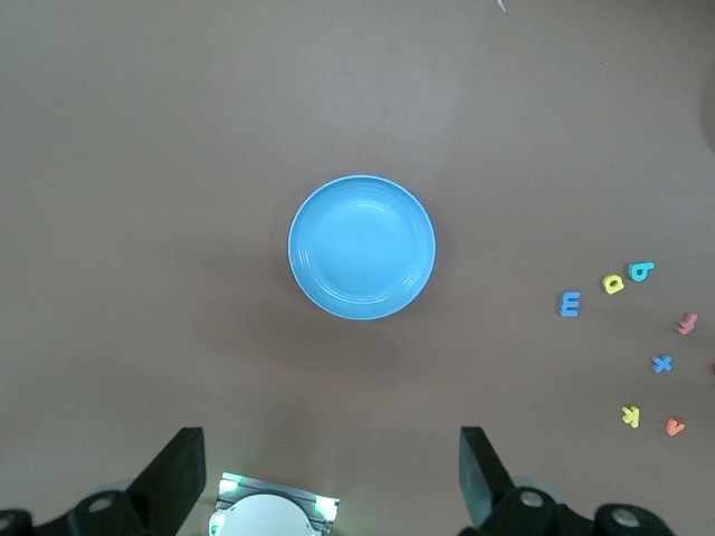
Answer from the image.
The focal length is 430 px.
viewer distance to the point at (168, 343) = 64 centimetres
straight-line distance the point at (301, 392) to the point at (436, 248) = 30 centimetres
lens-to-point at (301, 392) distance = 66 centimetres
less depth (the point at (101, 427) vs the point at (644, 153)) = the point at (644, 153)
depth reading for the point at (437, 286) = 62 centimetres
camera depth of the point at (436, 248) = 61 centimetres
